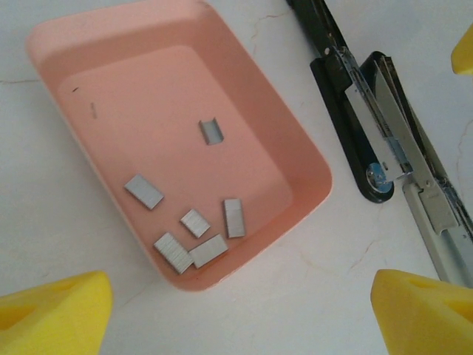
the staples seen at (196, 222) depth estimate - 19.4 cm
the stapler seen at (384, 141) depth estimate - 24.3 cm
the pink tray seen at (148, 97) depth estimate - 22.1 cm
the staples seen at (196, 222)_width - 1.7 cm
